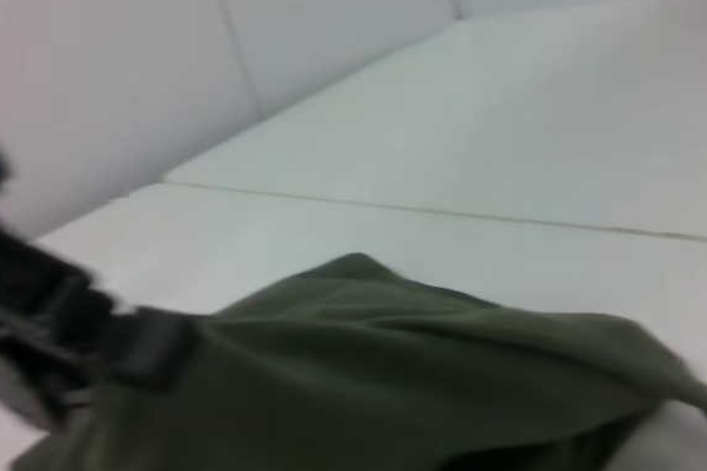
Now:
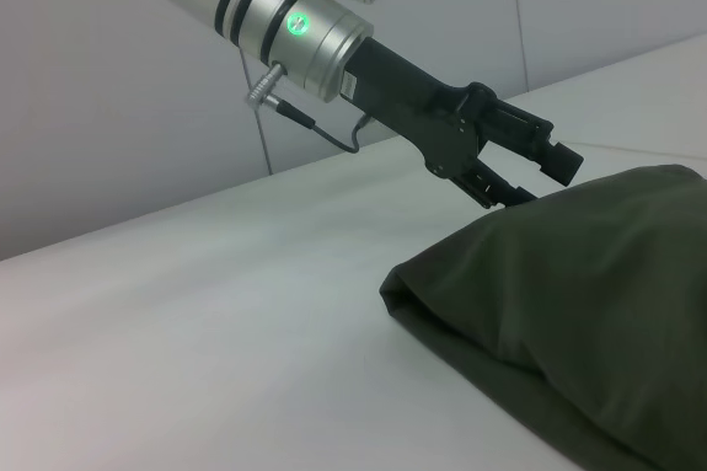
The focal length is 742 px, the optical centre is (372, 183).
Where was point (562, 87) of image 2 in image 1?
[292, 115]
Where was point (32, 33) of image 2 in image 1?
out of view
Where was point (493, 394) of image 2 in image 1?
out of view
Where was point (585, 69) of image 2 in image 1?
[318, 87]
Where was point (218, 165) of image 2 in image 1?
out of view
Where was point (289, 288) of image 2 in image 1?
out of view
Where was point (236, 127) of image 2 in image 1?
out of view
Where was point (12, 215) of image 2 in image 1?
out of view
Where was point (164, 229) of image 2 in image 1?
out of view
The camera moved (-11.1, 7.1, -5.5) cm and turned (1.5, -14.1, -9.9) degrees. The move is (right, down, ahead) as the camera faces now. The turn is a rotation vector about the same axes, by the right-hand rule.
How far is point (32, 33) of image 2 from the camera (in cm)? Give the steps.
In image 1: out of view, so can't triangulate
Depth ≈ 78.8 cm
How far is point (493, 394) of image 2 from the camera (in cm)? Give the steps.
In image 1: out of view, so can't triangulate
Depth ≈ 34.9 cm
